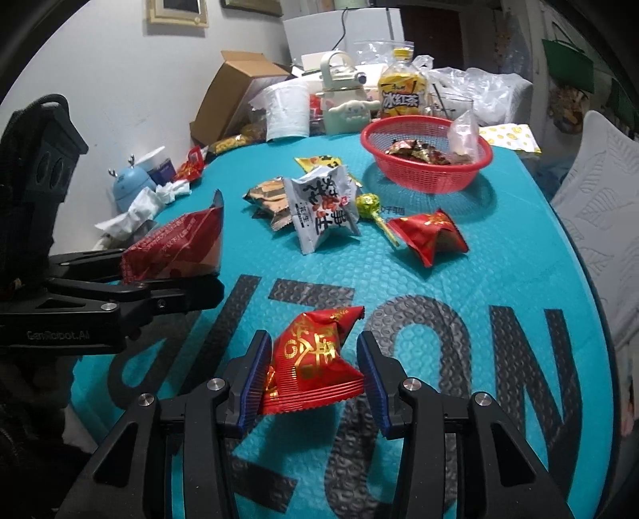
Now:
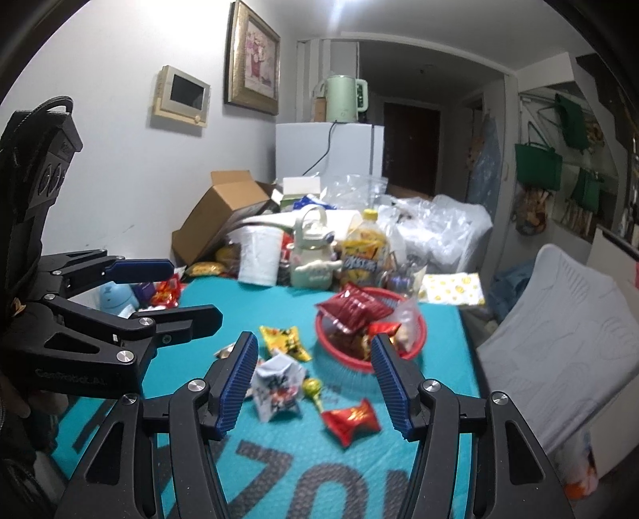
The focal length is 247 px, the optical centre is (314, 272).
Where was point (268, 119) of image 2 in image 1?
[273, 21]
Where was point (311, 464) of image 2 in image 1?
[382, 300]
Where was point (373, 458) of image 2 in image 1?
[466, 287]
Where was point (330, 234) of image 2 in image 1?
[362, 74]
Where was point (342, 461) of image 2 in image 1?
[425, 292]
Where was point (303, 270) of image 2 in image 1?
[337, 110]
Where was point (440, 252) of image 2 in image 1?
[482, 108]
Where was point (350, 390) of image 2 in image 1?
[416, 211]
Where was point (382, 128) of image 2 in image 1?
[397, 11]
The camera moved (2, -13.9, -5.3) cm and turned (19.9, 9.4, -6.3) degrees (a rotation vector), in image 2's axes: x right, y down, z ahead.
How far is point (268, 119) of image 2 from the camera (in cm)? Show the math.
Same point in image 1: (273, 21)
Lens distortion: too large to triangulate
Estimated depth ≈ 110.3 cm
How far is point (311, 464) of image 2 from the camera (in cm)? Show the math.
Same point in image 1: (382, 300)
Lens distortion: too large to triangulate
Estimated depth ≈ 22.7 cm
